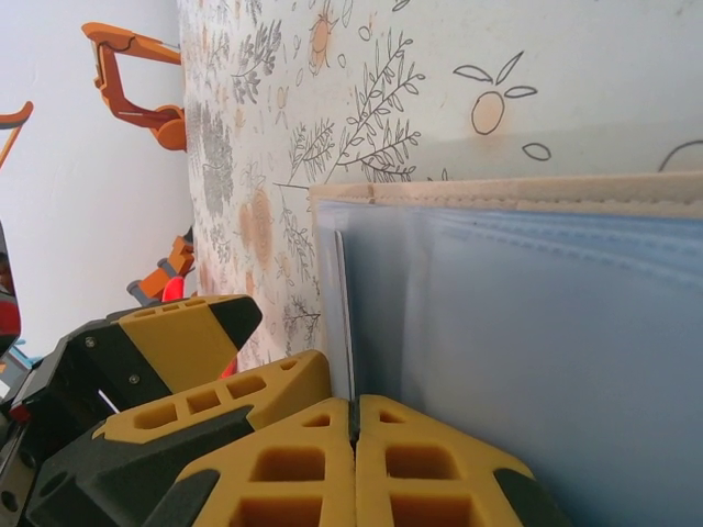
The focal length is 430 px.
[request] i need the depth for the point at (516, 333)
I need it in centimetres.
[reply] 8.0 cm
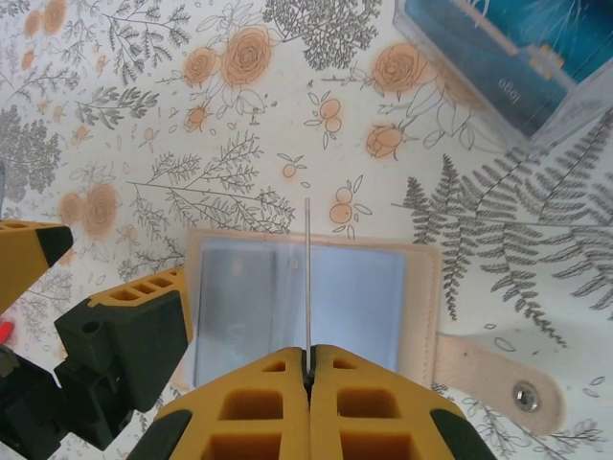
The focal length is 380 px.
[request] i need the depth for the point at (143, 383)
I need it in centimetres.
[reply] 16.9 cm
